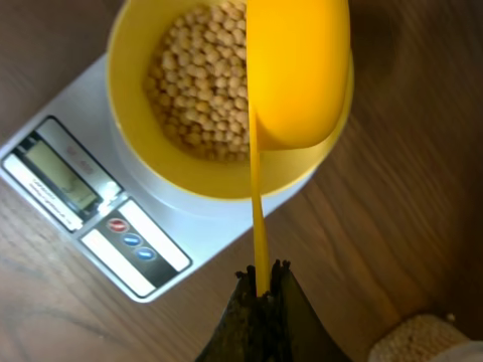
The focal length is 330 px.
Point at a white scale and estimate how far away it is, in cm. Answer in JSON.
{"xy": [149, 230], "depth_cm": 23.6}
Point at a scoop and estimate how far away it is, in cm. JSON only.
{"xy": [298, 53], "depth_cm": 9.8}
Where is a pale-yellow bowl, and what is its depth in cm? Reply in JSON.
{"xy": [215, 180], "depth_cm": 18.3}
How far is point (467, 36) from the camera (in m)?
0.247
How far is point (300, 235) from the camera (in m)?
0.271
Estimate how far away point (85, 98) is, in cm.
20.8
